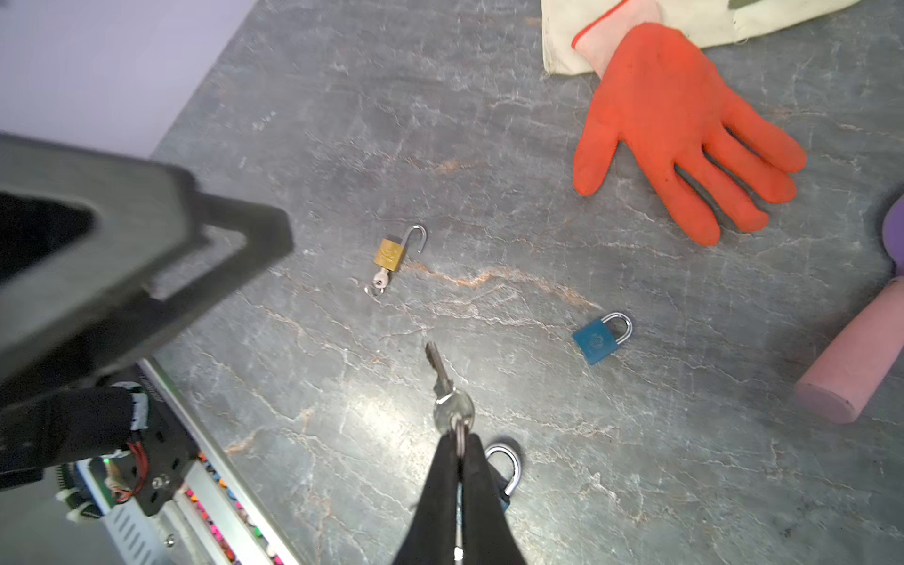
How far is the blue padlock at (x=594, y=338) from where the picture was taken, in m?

It's about 0.236m away.

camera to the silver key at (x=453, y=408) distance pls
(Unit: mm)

Roughly 95mm.

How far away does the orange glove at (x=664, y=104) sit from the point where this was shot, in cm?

Looks like 25.0cm.

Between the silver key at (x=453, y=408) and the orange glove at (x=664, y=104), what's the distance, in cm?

Somewhere around 27.8cm.

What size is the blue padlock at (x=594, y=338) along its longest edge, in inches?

That's around 1.8in.

